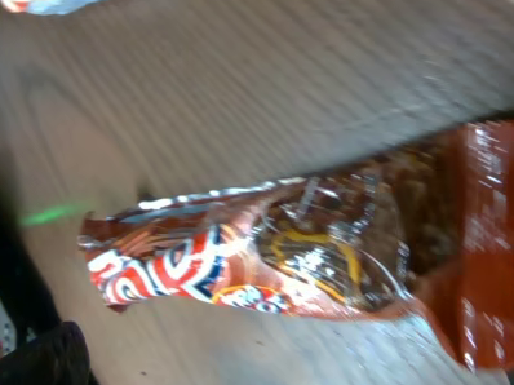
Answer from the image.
[INFO] tool-frame planar TCP move to the packet at (382, 238) (metres; count right and down as positive): (0.021, -0.025)
[INFO] end effector approach distance the packet at (382, 238) (metres): 0.008
